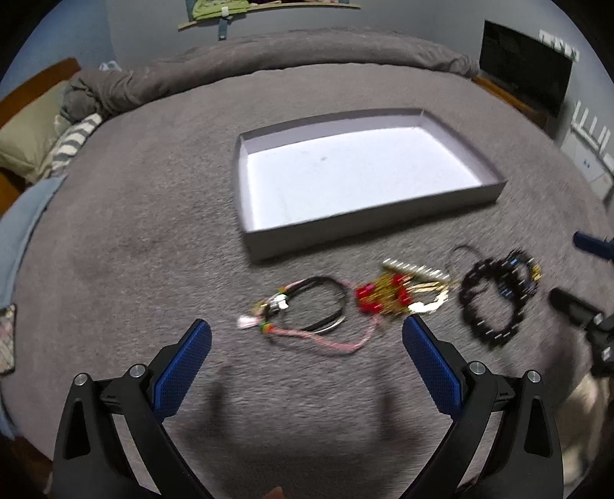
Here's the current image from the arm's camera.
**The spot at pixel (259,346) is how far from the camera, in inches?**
6.1 in

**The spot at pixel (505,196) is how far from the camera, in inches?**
8.7 in

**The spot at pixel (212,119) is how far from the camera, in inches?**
15.4 in

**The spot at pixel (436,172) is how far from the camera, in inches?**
9.9 in

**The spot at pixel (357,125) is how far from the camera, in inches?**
11.9 in

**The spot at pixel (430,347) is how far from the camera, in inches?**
3.2 in

